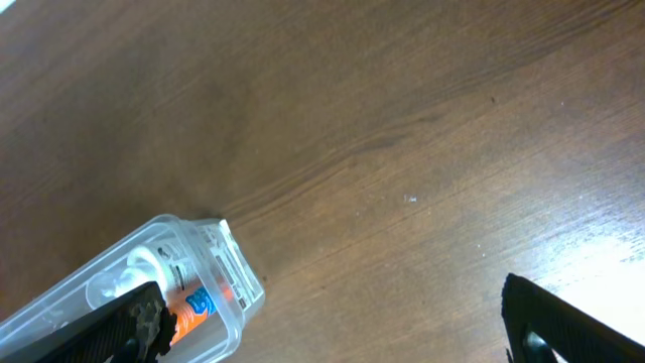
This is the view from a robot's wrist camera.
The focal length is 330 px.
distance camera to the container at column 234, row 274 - 32.8 cm.
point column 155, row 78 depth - 39.2 cm.
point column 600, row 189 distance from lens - 30.0 cm.
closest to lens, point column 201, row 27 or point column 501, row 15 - Point column 501, row 15.
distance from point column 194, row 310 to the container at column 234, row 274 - 5.5 cm.
